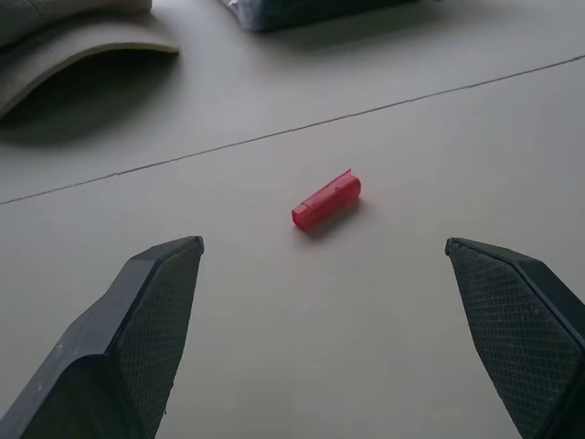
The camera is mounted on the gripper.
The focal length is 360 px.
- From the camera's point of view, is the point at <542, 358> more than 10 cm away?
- no
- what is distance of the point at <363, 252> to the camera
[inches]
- 6 in
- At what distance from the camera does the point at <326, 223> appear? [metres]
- 0.17 m
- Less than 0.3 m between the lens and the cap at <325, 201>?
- yes
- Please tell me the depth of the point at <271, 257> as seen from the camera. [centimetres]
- 16 cm
